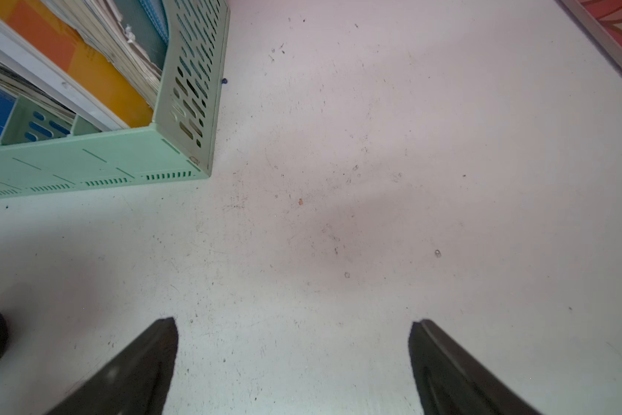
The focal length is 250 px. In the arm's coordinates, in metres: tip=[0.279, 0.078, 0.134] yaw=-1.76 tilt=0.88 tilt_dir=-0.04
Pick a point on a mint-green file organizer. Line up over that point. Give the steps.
Mint-green file organizer: pixel (48, 156)
Spot straight below the gripper: (325, 319)
Error right in the image ≈ -0.250 m
Error up in the image ≈ 0.129 m
Image right, in the arm's axes = (cos(yaw), sin(yaw)) = (cos(-1.76), sin(-1.76)) = (-0.188, -0.982)
Image up, in the arm's axes = (-sin(yaw), cos(yaw)) = (0.982, -0.188)
Move = error right · image right + error up · image up = -0.250 · (-0.188, -0.982) + 0.129 · (0.982, -0.188) = (0.174, 0.221) m
Goal = tip + move = (0.279, 0.078) + (0.174, 0.221) = (0.453, 0.299) m
Length of the move = √(0.174² + 0.221²) = 0.281 m
Lined up to begin with (within 0.02 m)? 0.281 ≥ 0.02, so no
